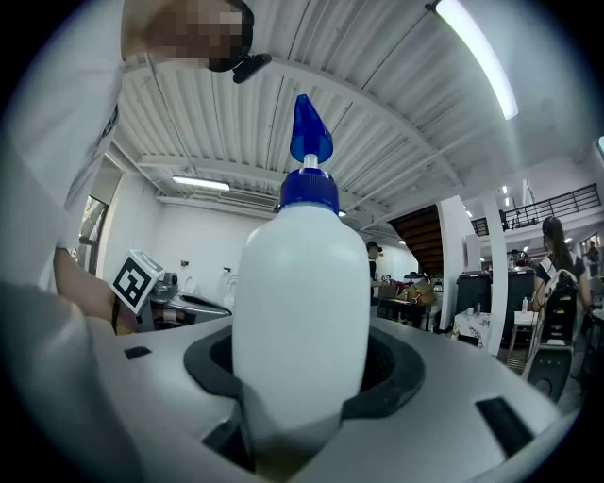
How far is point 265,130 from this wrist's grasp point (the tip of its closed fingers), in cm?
209.0

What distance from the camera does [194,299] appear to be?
24.3 cm

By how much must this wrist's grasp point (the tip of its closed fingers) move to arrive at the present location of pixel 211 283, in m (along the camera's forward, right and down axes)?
(3.011, -2.260, 1.001)

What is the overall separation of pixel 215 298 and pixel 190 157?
3.144 m

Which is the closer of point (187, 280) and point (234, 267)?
point (187, 280)

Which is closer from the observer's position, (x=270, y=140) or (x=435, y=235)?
(x=270, y=140)

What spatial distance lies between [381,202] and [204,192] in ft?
13.732

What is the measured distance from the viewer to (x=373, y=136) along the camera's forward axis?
1412mm

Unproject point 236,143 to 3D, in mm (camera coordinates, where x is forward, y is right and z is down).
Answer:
(1705, -957, -1401)

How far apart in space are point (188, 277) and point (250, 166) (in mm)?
2752

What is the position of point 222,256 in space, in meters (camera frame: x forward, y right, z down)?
(3.304, -2.037, 0.378)

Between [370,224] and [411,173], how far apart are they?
1939 mm

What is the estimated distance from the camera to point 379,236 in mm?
4496

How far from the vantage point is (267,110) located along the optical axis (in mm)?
1252

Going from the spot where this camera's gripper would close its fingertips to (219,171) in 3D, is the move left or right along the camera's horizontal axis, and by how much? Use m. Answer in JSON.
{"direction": "left", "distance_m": 1.388}

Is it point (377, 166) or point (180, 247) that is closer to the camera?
point (377, 166)

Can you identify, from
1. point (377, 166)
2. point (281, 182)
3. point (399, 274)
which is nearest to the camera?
point (377, 166)

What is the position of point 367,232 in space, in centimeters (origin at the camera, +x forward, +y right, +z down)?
(407.2, 194.4, -26.0)

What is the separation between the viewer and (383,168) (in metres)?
1.920

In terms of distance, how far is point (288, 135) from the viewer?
5.179 ft

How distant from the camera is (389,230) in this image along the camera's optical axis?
4.040 meters

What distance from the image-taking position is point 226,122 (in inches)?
53.33

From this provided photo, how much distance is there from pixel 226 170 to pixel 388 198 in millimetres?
3191

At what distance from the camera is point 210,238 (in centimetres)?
326.8

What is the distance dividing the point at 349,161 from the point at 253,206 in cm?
229.0

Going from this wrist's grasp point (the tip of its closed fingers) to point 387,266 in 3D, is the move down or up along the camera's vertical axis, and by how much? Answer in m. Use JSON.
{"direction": "down", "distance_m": 0.862}

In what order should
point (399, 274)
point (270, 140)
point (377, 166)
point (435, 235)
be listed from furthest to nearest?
point (399, 274), point (435, 235), point (377, 166), point (270, 140)
